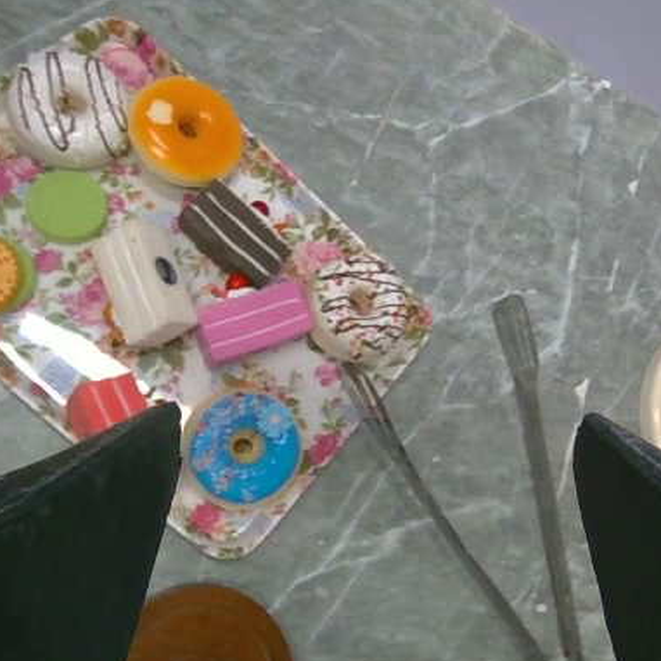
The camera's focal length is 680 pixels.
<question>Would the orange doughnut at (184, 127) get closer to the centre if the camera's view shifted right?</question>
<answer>no</answer>
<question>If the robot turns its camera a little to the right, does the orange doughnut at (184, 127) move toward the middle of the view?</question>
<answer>no</answer>
